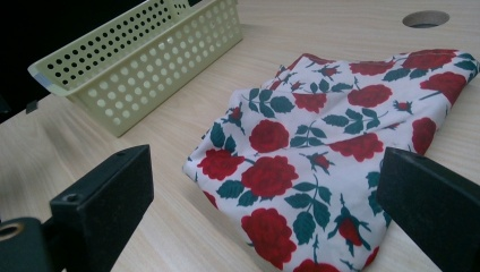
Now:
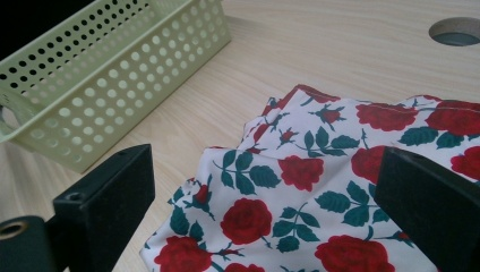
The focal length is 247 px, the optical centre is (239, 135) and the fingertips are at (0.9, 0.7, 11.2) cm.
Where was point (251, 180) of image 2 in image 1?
[272, 108]
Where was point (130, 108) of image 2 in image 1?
[162, 84]
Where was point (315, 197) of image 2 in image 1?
[321, 117]
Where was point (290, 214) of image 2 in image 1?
[303, 130]
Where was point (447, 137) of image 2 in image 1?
[416, 72]
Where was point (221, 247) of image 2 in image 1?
[250, 154]
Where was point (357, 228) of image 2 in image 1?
[354, 135]
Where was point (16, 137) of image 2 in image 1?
[76, 93]
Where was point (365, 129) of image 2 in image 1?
[356, 77]
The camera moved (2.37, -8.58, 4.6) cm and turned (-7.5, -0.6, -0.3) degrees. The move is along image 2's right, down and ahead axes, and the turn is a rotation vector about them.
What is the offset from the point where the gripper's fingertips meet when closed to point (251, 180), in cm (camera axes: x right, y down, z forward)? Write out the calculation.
In image 1: (272, 108)
Lens distortion: small
Corrected for the turn = (272, 108) rotated by (7.5, 0.6, 0.3) degrees = (276, 75)
Shift in y = 75 − 180 = -105 px
Pixels from centre = 75 − 135 = -60 px
Depth = (focal length × move down − pixels from centre × move ahead) ÷ shift = (247 × (-8.58) − (-60) × 4.6) ÷ (-105) = (-2119.26 − (-276)) ÷ (-105) = -1843.26 ÷ (-105) = 17.6 cm
Right of the camera = (x − centre x) × depth ÷ focal length = (251 − 239) × 17.6 ÷ 247 = 0.9 cm
Down from the camera = (y − centre y) × depth ÷ focal length = (180 − 135) × 17.6 ÷ 247 = 3.2 cm
Offset = (right, down, depth) − fingertips = (0.9, 3.2, 17.6) − (0.9, 0.7, 11.2) = (0.0, 2.5, 6.4) cm
Between the fingers? no
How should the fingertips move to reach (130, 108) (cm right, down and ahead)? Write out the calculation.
In image 1: (162, 84)
Lens distortion: small
Corrected for the turn = (162, 84) rotated by (7.5, 0.6, 0.3) degrees = (162, 49)
Shift in y = 49 − 108 = -59 px
Pixels from centre = 49 − 135 = -86 px
Depth = (focal length × move down − pixels from centre × move ahead) ÷ shift = (247 × (-8.58) − (-86) × 4.6) ÷ (-59) = (-2119.26 − (-395.6)) ÷ (-59) = -1723.66 ÷ (-59) = 29.2 cm
Right of the camera ≈ -13.0 cm
Down from the camera ≈ -3.3 cm
Offset = (right, down, depth) − fingertips = (-13.0, -3.3, 29.2) − (0.9, 0.7, 11.2) = (-13.9, -4.0, 18.0) cm
Between the fingers? no
